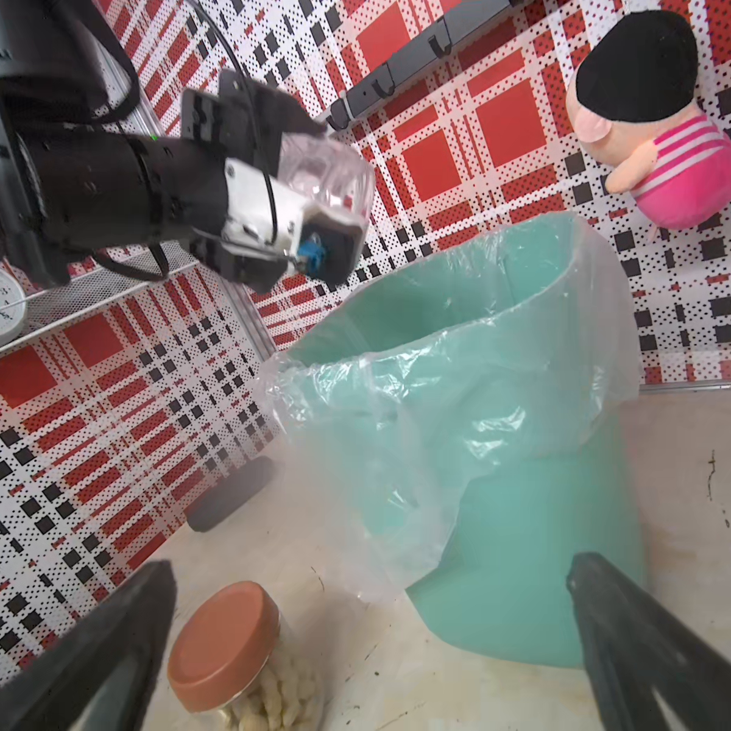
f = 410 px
Operator: Are my fingertips within 82 mm of the teal bin at (447, 394)?
Robot: no
Operator: In the gripper's frame, what is the left/right and up/down move toward the terracotta brown lid at (224, 646)? Measure in mm. Use a full sentence.
Robot: For a straight-on approach to the terracotta brown lid at (224, 646), shift the end effector 106 mm to the left and 217 mm down.
Operator: Could you tell me how far to the left or right the jar at (244, 678) is from the fingers? Measure in mm. Use a full sentence.
Robot: Measured left/right from the fingertips, the jar at (244, 678) sits 88 mm to the left.
Operator: What is the forward (approach-axis) distance from the jaw tips to the terracotta brown lid at (224, 646)? Measure in mm. Use a full sentence.
Robot: The remaining forward travel before the fingers are even with the terracotta brown lid at (224, 646) is 115 mm.
Operator: Teleop check — nudging the hand 50 mm forward, would it still be short of the jar at (244, 678)?
Robot: yes
